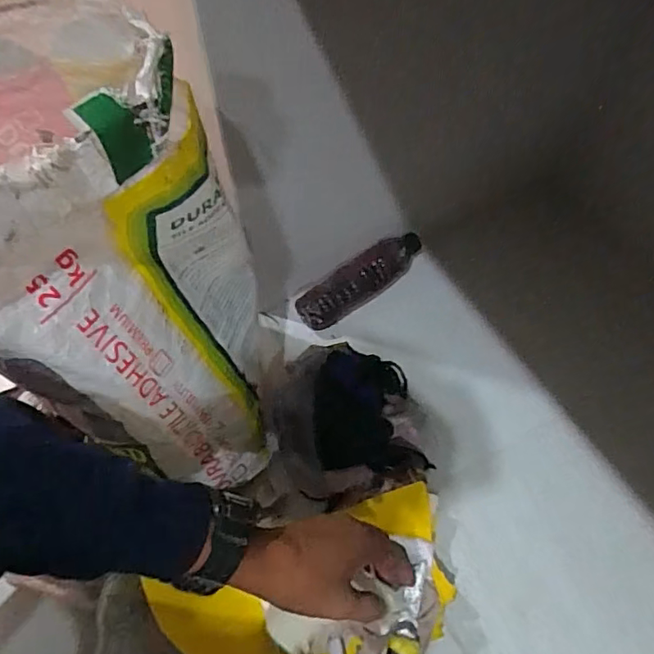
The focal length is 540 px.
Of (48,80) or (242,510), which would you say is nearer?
(242,510)

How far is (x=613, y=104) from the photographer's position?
2.262ft

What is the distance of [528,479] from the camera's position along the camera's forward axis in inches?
25.95

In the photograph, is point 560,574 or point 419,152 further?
point 419,152

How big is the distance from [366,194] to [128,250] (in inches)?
16.56

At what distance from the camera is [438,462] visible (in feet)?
2.208

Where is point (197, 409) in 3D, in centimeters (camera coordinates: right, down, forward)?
(-12.6, 8.0, 52.4)

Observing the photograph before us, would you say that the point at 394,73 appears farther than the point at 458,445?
No

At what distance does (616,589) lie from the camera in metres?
0.593

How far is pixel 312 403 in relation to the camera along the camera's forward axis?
0.661m

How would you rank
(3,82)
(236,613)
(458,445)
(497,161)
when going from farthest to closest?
(497,161) > (458,445) > (236,613) > (3,82)

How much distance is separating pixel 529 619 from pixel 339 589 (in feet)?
0.993

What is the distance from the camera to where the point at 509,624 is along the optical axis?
1.904ft

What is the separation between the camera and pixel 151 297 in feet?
1.490

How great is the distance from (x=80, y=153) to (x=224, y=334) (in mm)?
272

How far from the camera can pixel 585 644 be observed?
1.867 ft

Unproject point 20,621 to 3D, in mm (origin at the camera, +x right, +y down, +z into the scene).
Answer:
(-339, 326, 596)

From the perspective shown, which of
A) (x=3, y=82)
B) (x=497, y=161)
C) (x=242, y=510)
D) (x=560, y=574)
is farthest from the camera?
(x=497, y=161)

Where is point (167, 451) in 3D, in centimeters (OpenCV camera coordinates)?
(-16.0, 12.6, 54.1)

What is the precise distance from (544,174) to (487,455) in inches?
16.23

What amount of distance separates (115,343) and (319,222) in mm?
401

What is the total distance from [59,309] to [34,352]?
3.6cm

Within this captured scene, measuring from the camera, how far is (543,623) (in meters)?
0.579
